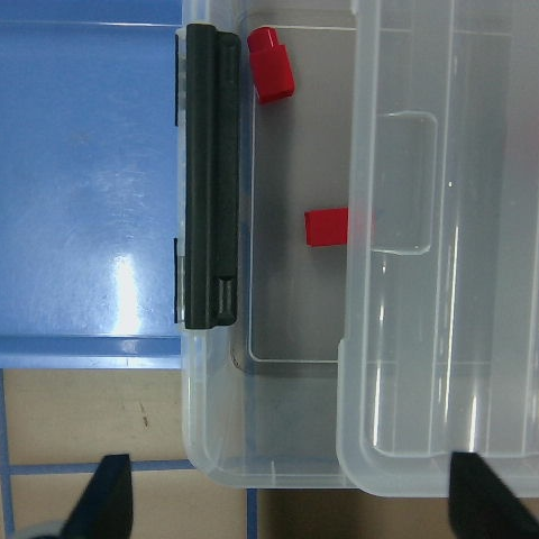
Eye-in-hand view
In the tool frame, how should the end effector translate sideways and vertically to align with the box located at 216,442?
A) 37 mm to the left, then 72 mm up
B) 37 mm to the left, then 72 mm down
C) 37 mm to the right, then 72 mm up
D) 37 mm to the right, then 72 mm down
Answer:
B
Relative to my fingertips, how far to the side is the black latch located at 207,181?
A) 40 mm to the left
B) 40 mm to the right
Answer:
A
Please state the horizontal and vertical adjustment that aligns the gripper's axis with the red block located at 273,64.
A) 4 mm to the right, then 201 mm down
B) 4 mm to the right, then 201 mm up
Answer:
B
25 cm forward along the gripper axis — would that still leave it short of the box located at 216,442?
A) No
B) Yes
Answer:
A
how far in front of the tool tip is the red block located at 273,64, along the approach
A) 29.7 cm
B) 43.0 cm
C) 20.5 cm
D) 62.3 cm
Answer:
A
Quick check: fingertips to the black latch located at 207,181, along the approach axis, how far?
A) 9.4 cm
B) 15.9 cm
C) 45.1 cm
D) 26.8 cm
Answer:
B
